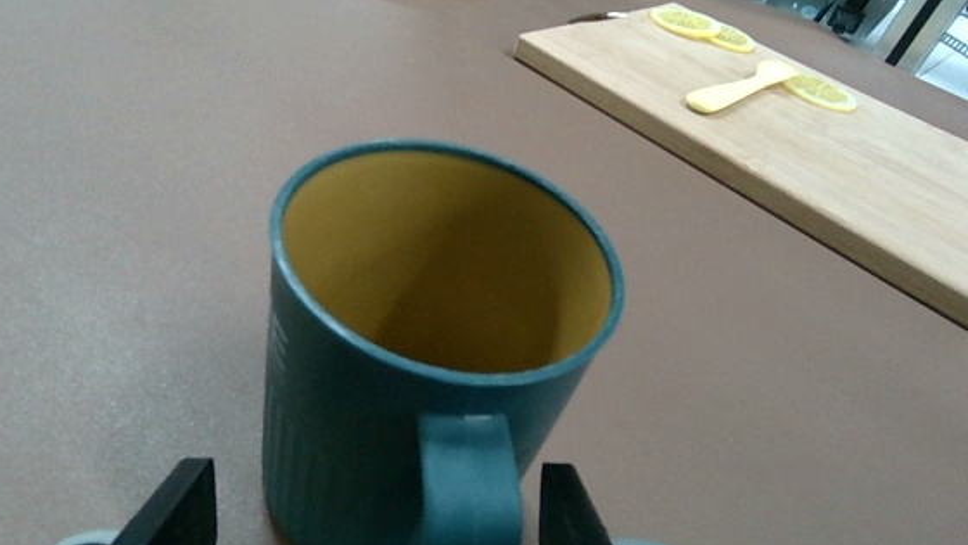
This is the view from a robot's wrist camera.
Need to align with the dark teal cup at (446, 291): what's my horizontal and vertical correction, in inches?
0.7 inches to the right; 1.8 inches up
Quick one: is the bamboo cutting board at (870, 179) leftward of the tool tip? Return a boolean.
false
how much further does the gripper need to advance to be level with the bamboo cutting board at (870, 179)
(Unit: inches)
10.4 inches
In the wrist-mounted camera's picture, how far above or below the tool's aim does the bamboo cutting board at (870, 179) appear, in inches?
3.4 inches up
